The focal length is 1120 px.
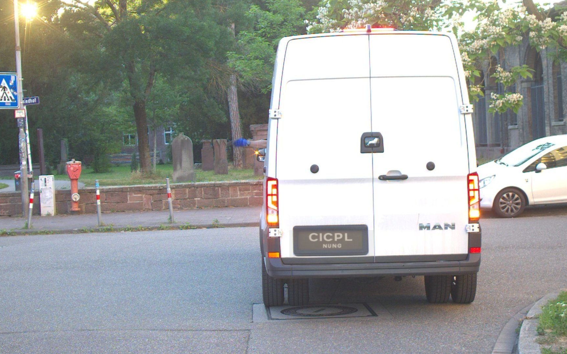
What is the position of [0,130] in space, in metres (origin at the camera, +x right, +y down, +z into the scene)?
(-16.93, -2.79, 66.95)

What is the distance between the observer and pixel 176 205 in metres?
26.2

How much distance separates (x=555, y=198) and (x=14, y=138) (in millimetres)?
50427

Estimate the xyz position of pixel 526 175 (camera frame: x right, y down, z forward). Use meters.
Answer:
(4.79, -0.03, 22.11)

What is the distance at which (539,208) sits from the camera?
22.8 metres

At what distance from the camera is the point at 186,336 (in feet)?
30.5

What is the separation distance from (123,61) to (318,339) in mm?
33917

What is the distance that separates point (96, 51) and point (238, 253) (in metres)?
27.8

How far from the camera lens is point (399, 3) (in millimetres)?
24471

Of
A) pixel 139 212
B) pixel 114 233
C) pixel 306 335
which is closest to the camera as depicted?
pixel 306 335

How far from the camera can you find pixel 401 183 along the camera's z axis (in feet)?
31.8

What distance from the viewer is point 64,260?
1597 centimetres

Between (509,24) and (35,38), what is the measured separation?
23.9 meters

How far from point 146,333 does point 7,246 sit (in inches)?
437

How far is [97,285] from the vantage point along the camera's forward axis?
1290 cm

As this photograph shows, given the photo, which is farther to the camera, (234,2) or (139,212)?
(234,2)

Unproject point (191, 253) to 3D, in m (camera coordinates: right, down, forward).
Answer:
(-1.37, 1.13, 16.57)

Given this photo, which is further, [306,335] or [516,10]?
[516,10]

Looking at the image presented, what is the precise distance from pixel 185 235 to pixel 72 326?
984 centimetres

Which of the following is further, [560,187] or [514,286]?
[560,187]

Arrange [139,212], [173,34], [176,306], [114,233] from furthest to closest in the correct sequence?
1. [173,34]
2. [139,212]
3. [114,233]
4. [176,306]

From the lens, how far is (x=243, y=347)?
8.79m

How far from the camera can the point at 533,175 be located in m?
22.1
